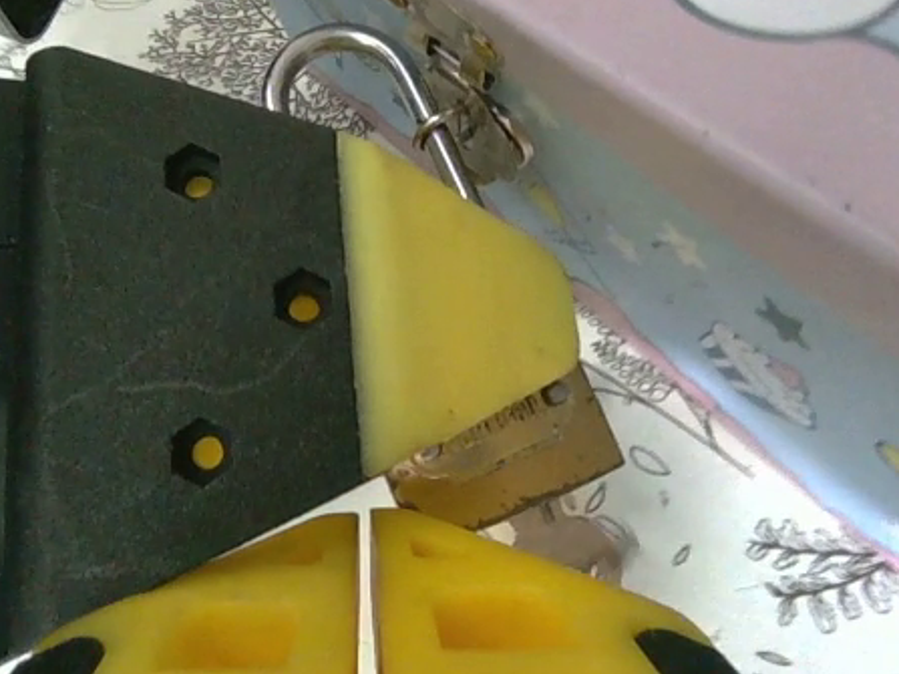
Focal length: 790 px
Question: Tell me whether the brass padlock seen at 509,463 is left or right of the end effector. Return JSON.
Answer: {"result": "right"}

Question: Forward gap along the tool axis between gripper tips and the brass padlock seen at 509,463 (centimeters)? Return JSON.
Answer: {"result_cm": 0.8}

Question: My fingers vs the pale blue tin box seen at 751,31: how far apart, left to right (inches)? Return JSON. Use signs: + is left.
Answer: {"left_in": -1.4}

